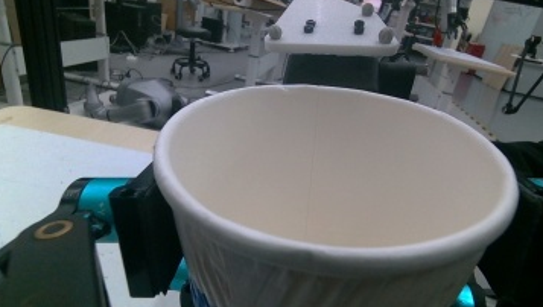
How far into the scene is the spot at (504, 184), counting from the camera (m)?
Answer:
Around 0.063 m.
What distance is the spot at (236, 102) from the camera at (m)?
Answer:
Around 0.092 m.
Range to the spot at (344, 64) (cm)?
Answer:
Around 13.9 cm.
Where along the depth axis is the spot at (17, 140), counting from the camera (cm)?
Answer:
Around 47.1 cm.
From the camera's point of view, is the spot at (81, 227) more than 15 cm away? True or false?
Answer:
False.
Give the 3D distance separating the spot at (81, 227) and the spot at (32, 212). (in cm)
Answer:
Around 35.4 cm.
